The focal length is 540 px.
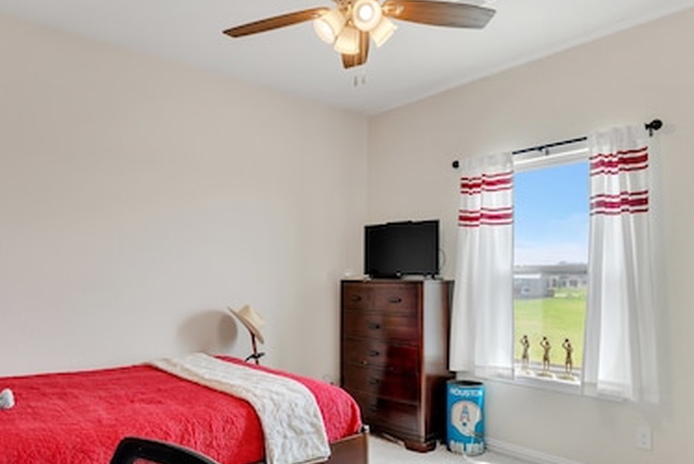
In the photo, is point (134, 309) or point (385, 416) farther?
point (385, 416)

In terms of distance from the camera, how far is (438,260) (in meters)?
4.16

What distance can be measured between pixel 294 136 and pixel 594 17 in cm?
223

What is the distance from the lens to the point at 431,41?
11.7 feet

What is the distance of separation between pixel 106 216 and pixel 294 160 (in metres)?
1.63

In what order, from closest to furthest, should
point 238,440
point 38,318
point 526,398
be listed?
point 238,440, point 38,318, point 526,398

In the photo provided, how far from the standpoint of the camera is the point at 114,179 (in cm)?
343

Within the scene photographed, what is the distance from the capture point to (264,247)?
166 inches

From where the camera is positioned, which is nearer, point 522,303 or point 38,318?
point 38,318

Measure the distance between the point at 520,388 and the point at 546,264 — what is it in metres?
0.87

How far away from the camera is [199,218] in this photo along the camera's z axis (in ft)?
12.6

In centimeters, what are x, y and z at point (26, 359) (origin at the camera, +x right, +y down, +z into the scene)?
(-187, 74, 296)

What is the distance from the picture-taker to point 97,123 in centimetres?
339

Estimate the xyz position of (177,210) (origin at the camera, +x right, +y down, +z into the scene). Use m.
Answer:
(-1.20, -0.14, 3.73)

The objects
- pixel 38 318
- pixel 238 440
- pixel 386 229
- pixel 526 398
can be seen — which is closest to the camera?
pixel 238 440

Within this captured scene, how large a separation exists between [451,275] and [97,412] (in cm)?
282

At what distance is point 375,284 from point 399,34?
1787 millimetres

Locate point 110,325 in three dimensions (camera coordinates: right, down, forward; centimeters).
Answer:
(-152, 60, 331)

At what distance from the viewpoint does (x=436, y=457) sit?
12.0ft

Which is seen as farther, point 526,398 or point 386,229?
point 386,229

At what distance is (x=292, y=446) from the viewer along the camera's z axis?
2.35 metres

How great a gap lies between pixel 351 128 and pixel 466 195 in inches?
54.0

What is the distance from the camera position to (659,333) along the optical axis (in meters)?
3.15
